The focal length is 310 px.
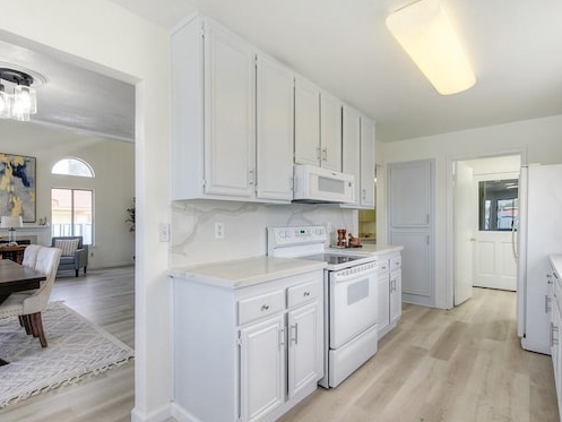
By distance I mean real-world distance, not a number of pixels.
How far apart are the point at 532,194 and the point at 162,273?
321 cm

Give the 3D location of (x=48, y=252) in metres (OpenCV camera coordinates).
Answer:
(-2.39, 0.43, 3.21)

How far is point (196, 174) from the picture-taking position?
6.00 feet

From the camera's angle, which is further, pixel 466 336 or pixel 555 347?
pixel 466 336

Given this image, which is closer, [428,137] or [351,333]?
[351,333]

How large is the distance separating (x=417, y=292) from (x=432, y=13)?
3.58 metres

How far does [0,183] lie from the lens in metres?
6.18

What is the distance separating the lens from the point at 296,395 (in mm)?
1977

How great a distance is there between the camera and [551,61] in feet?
7.59

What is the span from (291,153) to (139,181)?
1.12 m

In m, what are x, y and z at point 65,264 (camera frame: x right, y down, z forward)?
(-4.38, 1.09, 6.33)

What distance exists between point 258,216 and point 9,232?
6296 millimetres

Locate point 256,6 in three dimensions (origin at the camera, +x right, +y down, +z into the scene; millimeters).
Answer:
(-137, -1138, 1770)

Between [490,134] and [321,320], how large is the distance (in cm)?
337

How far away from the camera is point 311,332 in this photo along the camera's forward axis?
6.70 ft

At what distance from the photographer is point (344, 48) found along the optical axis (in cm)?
219

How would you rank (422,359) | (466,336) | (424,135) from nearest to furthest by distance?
1. (422,359)
2. (466,336)
3. (424,135)

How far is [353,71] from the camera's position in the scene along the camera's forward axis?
99.7 inches

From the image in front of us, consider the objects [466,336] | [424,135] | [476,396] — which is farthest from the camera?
[424,135]

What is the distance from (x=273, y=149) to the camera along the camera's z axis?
2.28 m

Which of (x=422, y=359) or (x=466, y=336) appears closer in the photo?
(x=422, y=359)

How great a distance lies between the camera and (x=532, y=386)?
2.19 metres

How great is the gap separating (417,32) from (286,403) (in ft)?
7.74
